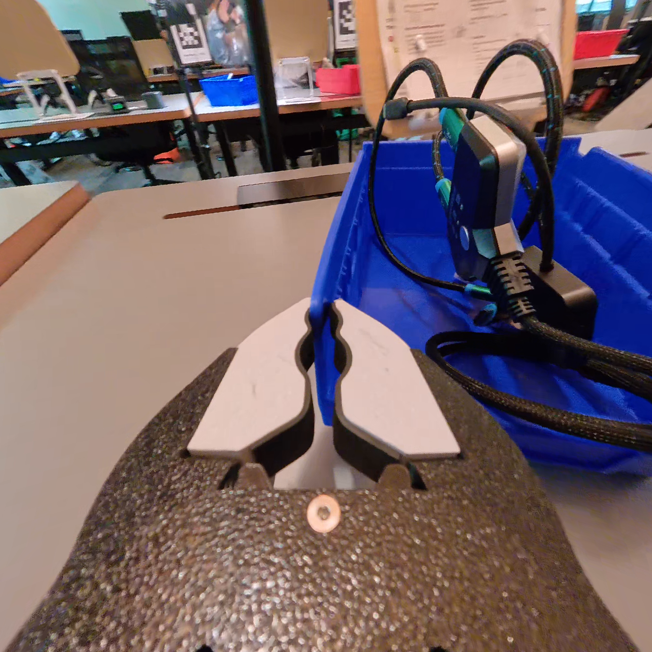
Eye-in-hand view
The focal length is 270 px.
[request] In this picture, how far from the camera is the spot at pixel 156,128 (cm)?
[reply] 135.8 cm.
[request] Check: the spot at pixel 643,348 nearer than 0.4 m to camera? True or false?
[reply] True.
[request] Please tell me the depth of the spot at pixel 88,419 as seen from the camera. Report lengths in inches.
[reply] 7.7 in.
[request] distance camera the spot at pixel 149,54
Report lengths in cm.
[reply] 277.3 cm.
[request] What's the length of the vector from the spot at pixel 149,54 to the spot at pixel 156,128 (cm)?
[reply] 246.0 cm.
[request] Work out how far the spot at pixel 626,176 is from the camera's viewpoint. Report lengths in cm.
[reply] 19.6 cm.
